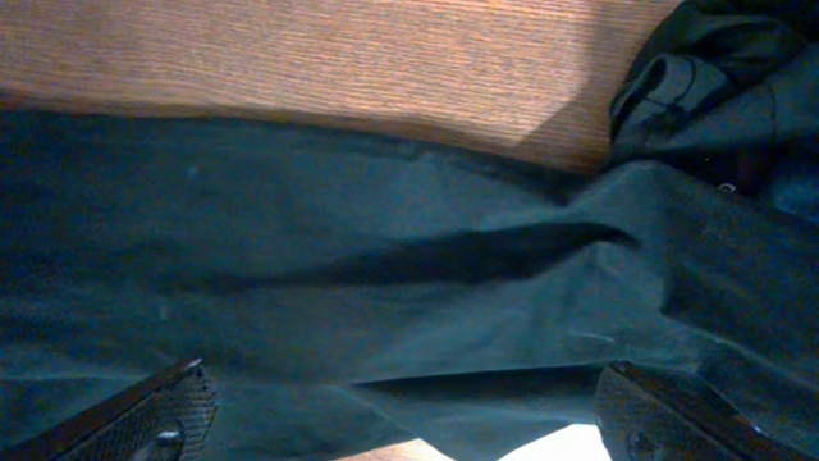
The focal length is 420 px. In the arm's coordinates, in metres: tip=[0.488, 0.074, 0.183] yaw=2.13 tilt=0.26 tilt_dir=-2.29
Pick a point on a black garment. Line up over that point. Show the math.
Black garment: at (405, 286)
Going straight down, the gripper lands at: (429, 231)
Gap right in the image ≈ -0.016 m
Gap up in the image ≈ -0.037 m
Image right, in the arm's axes = (cos(yaw), sin(yaw)) = (cos(2.13), sin(2.13)) = (-0.531, 0.848)
Image up, in the arm's axes = (-sin(yaw), cos(yaw)) = (-0.848, -0.531)
Move = gap right × image right + gap up × image up = -0.016 × (-0.531, 0.848) + (-0.037) × (-0.848, -0.531) = (0.040, 0.006) m
Target = tip + move = (0.488, 0.074) + (0.040, 0.006) = (0.528, 0.080) m
Distance to move = √(0.040² + 0.006²) = 0.040 m
Already lined up (within 0.02 m)? 0.040 ≥ 0.02, so no
